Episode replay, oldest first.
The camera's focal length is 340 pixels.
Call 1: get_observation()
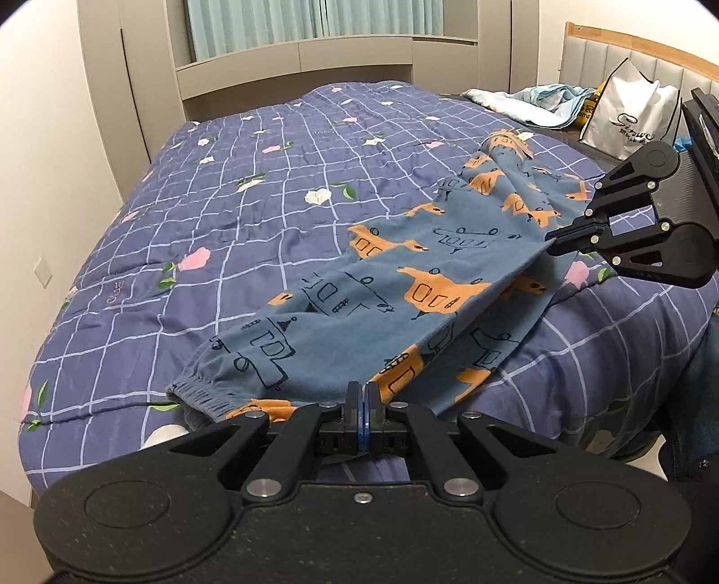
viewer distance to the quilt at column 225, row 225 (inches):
17
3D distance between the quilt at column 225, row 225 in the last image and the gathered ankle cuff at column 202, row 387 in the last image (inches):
12
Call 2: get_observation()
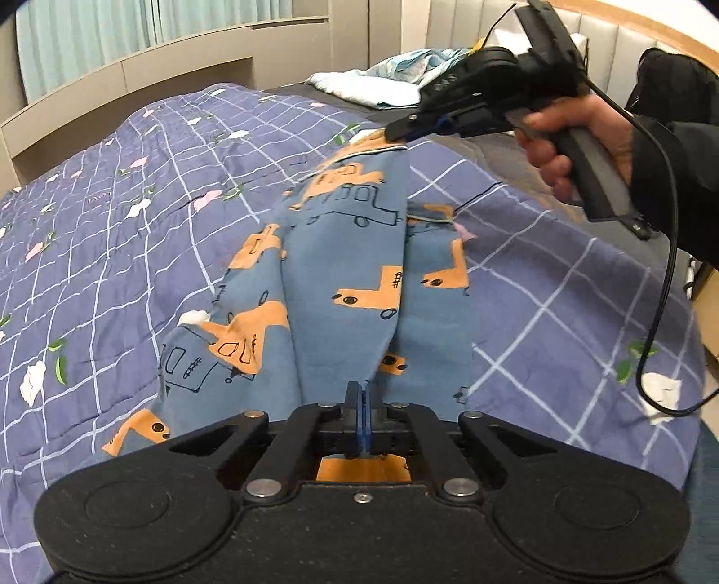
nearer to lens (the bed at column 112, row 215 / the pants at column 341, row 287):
pants
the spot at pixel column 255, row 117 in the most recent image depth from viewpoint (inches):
24
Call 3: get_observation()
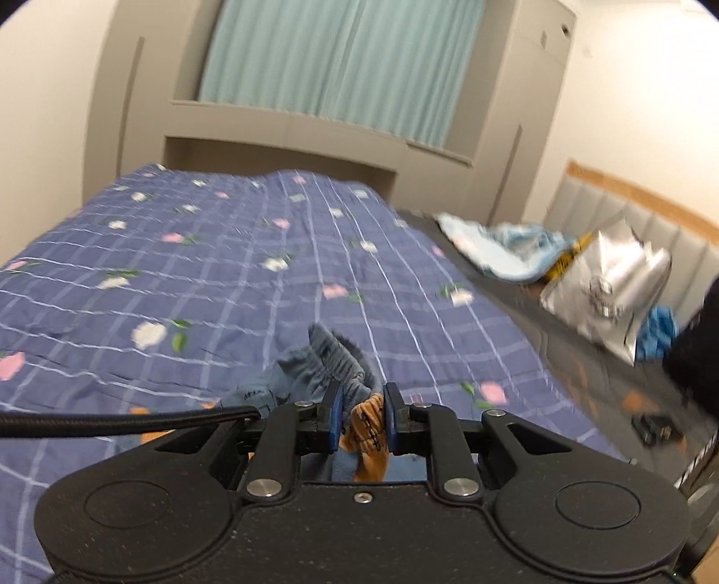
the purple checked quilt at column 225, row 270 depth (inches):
20
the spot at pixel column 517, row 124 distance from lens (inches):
72
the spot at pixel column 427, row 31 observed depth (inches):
68
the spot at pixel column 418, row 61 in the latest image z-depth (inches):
73
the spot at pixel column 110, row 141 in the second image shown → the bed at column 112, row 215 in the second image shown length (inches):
27
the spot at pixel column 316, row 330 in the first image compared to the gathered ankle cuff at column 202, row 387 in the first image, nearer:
gathered ankle cuff at column 202, row 387 in the first image
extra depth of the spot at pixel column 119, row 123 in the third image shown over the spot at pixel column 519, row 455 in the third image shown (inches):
47
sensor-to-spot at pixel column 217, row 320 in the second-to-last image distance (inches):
8
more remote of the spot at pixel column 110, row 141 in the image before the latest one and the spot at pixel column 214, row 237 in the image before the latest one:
spot at pixel column 110, row 141 in the image before the latest one
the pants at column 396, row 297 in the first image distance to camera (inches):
11
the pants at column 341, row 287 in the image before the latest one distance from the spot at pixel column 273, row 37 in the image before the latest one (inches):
72
